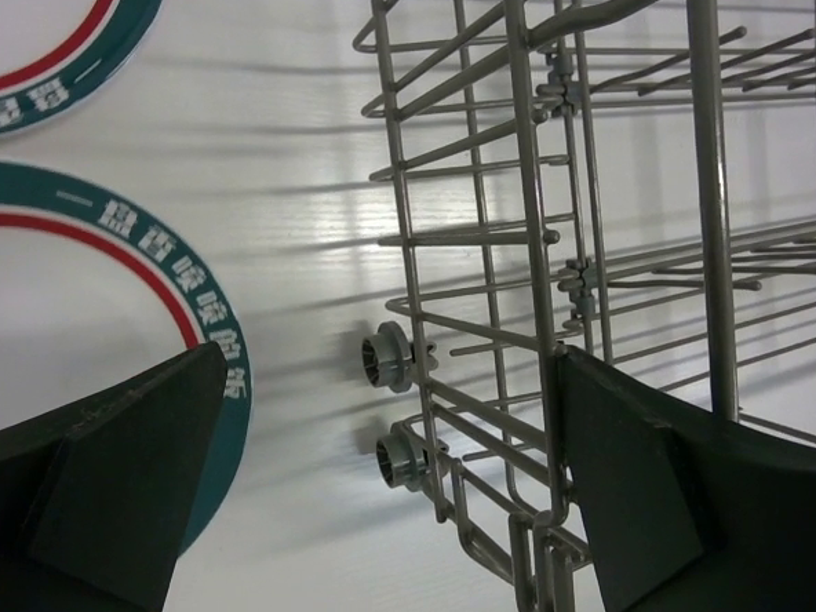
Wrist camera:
How far must I push the gripper forward so the fingertips line up with the rack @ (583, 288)? Reply in plain English.
To be level with the rack, the gripper must still advance 4.9 inches.
Along the direction of approach, how far does the plate @ (50, 25) lie ahead of the tips? Reply in plain English.
The forward offset of the plate @ (50, 25) from the gripper's fingertips along the approach axis is 5.6 inches.
how much left or right till im lined up with the plate @ (50, 25)
Reply in plain English.
The left/right gap between the gripper fingers and the plate @ (50, 25) measures 5.4 inches left.
how much to nudge the hand left or right for the rack
Reply in plain English.
The left/right displacement of the rack relative to the tool tip is 4.5 inches right.
